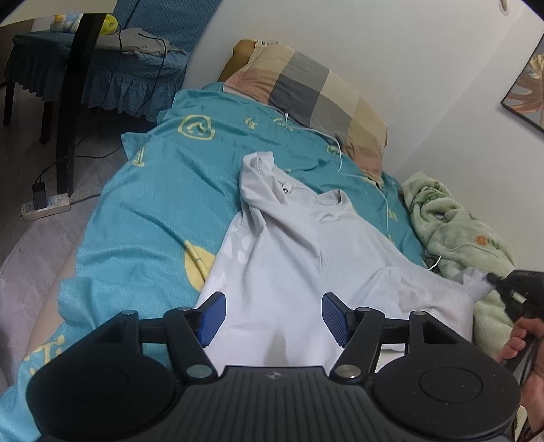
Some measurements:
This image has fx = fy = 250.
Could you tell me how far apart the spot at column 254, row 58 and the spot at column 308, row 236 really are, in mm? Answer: 877
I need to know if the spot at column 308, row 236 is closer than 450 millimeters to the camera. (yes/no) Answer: Yes
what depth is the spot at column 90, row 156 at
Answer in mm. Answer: 754
